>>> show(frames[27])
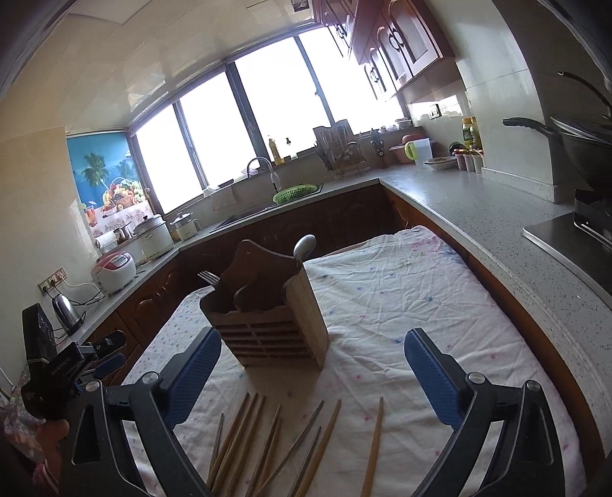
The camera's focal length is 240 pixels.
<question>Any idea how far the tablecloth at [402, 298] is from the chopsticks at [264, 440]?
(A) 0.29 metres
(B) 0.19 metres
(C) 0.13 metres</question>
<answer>(A) 0.29 metres</answer>
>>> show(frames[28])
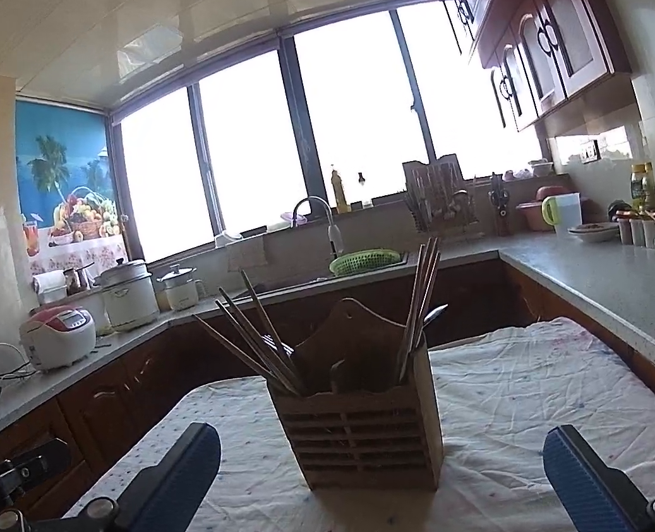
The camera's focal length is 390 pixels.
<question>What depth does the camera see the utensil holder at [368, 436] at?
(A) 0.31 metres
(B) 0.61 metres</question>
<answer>(A) 0.31 metres</answer>
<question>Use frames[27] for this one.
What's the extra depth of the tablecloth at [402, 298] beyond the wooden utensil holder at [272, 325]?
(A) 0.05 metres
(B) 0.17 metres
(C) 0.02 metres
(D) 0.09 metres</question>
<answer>(D) 0.09 metres</answer>
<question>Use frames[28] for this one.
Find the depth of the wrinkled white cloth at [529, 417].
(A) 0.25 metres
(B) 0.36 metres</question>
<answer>(B) 0.36 metres</answer>
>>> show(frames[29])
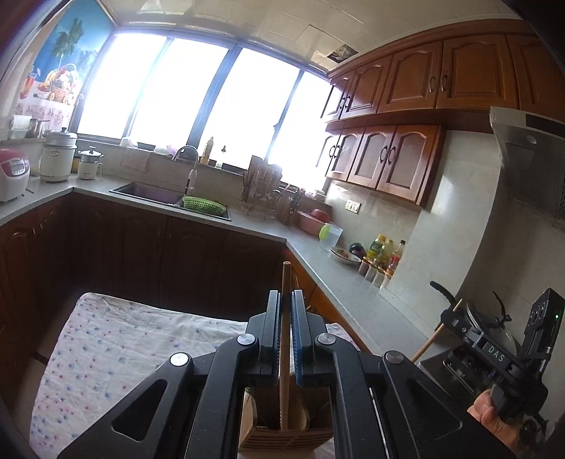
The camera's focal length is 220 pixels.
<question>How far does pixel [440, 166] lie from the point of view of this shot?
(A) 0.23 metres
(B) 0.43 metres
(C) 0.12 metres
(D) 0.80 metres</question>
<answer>(D) 0.80 metres</answer>
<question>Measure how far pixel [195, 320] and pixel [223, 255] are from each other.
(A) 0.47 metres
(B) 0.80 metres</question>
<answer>(B) 0.80 metres</answer>
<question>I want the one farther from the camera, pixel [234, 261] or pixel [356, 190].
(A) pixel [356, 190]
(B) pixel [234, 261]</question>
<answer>(A) pixel [356, 190]</answer>
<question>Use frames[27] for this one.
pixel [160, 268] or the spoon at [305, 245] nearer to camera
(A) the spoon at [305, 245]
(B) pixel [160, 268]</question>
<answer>(A) the spoon at [305, 245]</answer>
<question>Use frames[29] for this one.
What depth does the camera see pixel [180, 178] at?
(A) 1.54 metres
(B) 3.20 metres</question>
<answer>(A) 1.54 metres</answer>
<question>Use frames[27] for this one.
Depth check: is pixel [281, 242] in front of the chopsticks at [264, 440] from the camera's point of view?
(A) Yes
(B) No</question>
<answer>(B) No</answer>
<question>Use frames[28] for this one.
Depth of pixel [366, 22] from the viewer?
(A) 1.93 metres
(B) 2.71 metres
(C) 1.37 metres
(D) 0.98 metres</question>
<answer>(A) 1.93 metres</answer>
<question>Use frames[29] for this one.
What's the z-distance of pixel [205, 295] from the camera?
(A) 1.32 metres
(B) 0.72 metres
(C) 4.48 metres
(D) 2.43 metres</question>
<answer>(A) 1.32 metres</answer>
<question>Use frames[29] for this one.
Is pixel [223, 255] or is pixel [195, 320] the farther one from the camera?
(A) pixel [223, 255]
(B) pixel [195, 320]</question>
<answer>(A) pixel [223, 255]</answer>
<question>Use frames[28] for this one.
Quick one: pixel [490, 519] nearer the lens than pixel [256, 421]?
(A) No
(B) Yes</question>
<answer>(B) Yes</answer>
